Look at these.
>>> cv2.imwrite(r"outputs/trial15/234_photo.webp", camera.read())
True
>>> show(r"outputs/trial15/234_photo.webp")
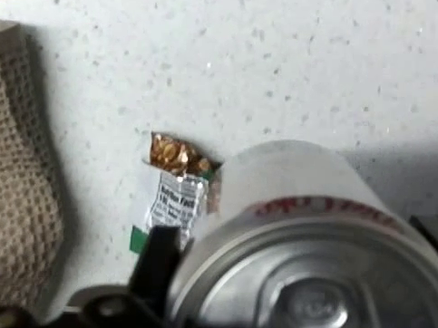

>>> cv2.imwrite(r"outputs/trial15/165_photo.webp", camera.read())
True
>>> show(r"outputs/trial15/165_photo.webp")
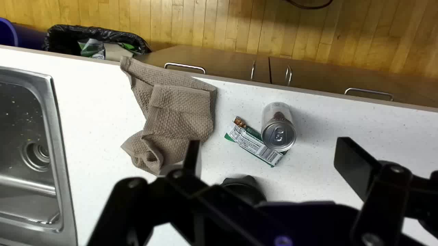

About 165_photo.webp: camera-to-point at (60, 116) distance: 23.0 inches
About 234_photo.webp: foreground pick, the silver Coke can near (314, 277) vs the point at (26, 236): The silver Coke can near (314, 277)
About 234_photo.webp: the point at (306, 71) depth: 11.3 inches
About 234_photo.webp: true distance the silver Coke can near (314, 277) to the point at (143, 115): 7.2 inches
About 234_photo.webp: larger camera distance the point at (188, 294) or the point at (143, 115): The point at (143, 115)
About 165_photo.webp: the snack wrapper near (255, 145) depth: 20.2 inches
